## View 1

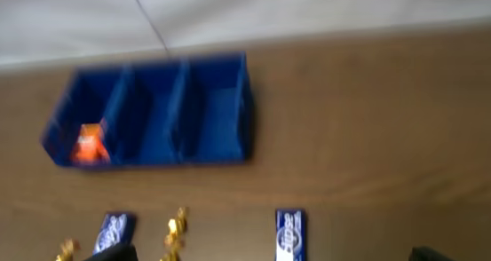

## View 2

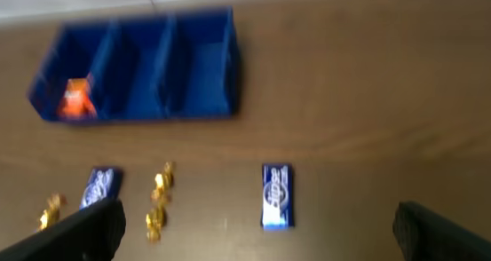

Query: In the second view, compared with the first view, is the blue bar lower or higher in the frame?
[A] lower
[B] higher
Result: B
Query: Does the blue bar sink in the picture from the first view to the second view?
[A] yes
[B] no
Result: B
